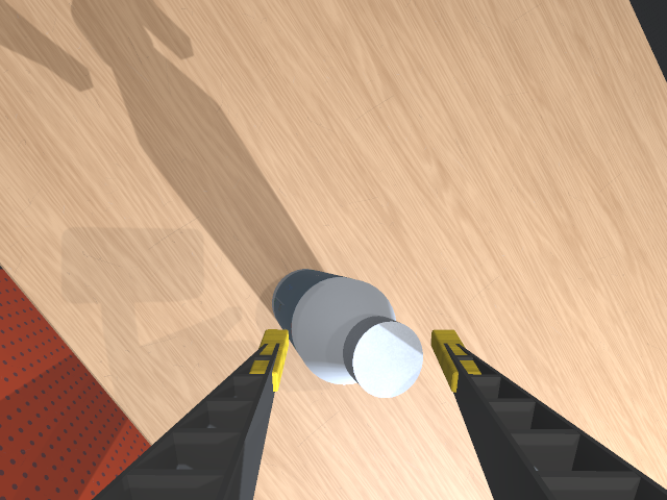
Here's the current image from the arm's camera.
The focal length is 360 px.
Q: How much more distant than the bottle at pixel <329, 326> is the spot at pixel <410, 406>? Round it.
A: 0.16 m.
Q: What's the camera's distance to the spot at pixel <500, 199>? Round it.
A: 0.36 m.
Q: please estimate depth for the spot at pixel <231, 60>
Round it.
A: 0.29 m.
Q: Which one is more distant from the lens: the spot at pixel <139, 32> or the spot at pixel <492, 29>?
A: The spot at pixel <492, 29>.
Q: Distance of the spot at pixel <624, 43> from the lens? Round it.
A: 0.40 m.
